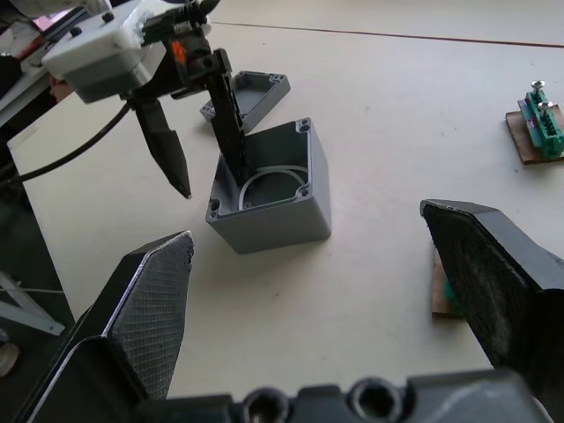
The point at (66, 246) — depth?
That's 343 millimetres.
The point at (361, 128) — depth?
That's 285 millimetres.
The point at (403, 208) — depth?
That's 225 millimetres.
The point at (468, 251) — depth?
That's 79 millimetres.
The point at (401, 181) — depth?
That's 239 millimetres.
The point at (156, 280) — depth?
That's 79 millimetres.
